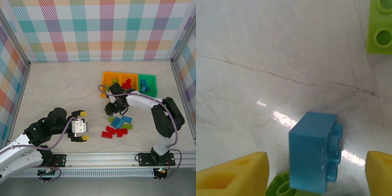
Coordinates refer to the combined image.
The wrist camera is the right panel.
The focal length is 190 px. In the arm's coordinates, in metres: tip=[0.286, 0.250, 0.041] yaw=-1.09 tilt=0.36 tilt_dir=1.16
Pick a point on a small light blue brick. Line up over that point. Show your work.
Small light blue brick: at (314, 152)
Spot straight below the gripper: (316, 161)
Offset right in the picture ~ -0.001 m
Offset up in the picture ~ 0.005 m
Picture right, in the arm's axes = (cos(yaw), sin(yaw)) = (cos(-1.09), sin(-1.09)) = (0.462, -0.887)
Picture up, in the arm's axes = (-sin(yaw), cos(yaw)) = (0.887, 0.462)
Move = offset right * picture right + offset up * picture up = -0.001 * (0.462, -0.887) + 0.005 * (0.887, 0.462) = (0.004, 0.003) m
Goal = tip + move = (0.286, 0.250) + (0.004, 0.003) = (0.290, 0.253) m
Distance to move = sqrt(0.004**2 + 0.003**2) = 0.005 m
Lined up to begin with (within 0.02 m)? 0.005 < 0.02, so yes
